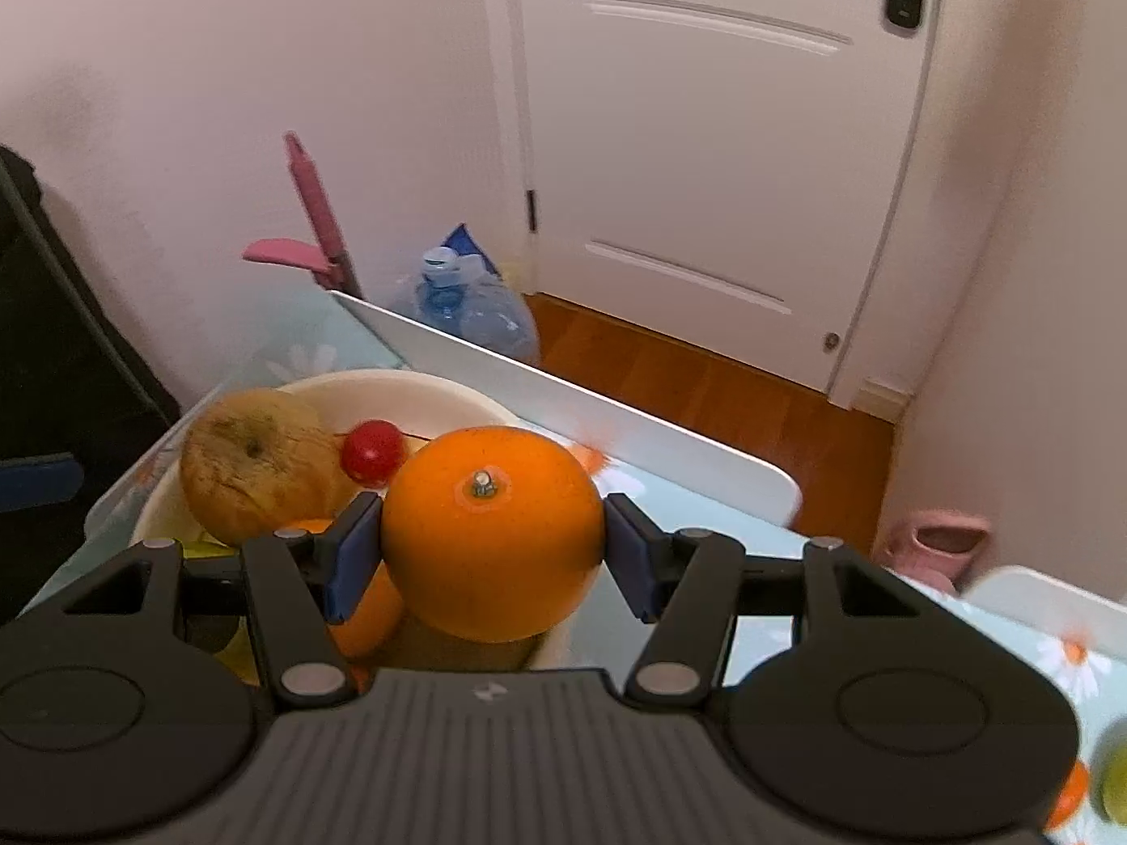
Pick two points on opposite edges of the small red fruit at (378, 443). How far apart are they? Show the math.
Real span ≈ 3.2 cm
Edge pixels: (352, 479), (393, 423)
Span in pixels = √((393 − 352)² + (479 − 423)²) = 69 px
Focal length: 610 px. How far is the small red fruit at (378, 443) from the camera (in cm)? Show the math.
Depth = focal length × real span ÷ span in pixels = 610 × 3.2 ÷ 69 = 28.3 cm
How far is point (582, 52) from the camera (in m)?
1.041
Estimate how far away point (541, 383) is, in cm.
28.3
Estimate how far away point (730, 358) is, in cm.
133.6
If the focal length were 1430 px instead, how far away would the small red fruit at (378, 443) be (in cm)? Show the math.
Depth = focal length × real span ÷ span in pixels = 1430 × 3.2 ÷ 69 = 66.3 cm
